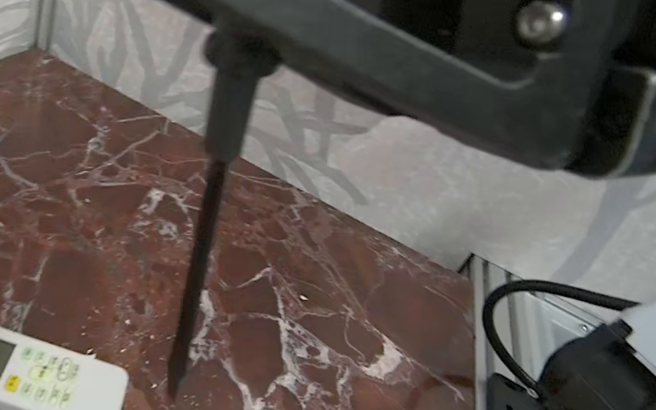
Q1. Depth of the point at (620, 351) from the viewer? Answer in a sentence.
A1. From where the picture was taken, the point at (620, 351) is about 45.5 cm away.

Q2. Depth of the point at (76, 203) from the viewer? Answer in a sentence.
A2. From where the picture was taken, the point at (76, 203) is about 51.7 cm away.

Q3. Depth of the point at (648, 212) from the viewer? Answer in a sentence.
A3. From where the picture was taken, the point at (648, 212) is about 74.7 cm away.

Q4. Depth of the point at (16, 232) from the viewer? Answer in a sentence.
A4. From where the picture was taken, the point at (16, 232) is about 44.7 cm away.

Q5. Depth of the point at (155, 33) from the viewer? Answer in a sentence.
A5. From where the picture was taken, the point at (155, 33) is about 75.5 cm away.

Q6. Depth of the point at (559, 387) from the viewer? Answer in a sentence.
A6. From where the picture was taken, the point at (559, 387) is about 46.8 cm away.

